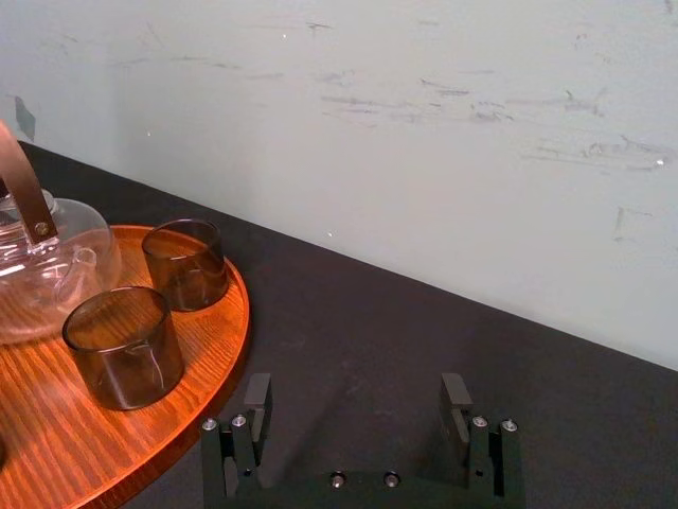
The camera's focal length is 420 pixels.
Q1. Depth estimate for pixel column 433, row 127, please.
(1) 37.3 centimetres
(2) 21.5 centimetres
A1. 1

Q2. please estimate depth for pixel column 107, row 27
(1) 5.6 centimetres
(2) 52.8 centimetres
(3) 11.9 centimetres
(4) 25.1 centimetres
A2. 2

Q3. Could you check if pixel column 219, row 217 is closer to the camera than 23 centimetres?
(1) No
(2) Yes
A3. 1

